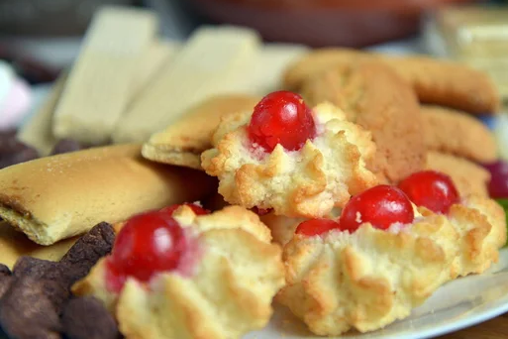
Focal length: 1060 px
- What's the distance to the rectangular biscuit at (190, 79) from the camera position? Give it in inches. Round it.
- 15 inches
- Tell me the distance from the camera to the brown cookie at (412, 71). Give it in inches. Round it.
- 14 inches
- Is the red candied cherry at (147, 247) out past 20 inches from the camera?
- no
- Do you think pixel (138, 83) or pixel (325, 234) is closer to the camera?
- pixel (325, 234)
- i need the depth for pixel (429, 246)
Give it in inches. Round it.
- 10 inches
- How far away does pixel (439, 191) sit from the point where this was shot? Give it in inches. Round it.
- 12 inches
- Distance between the rectangular biscuit at (190, 79) and the brown cookie at (412, 71) please
Give it in inches. Round it.
- 3 inches
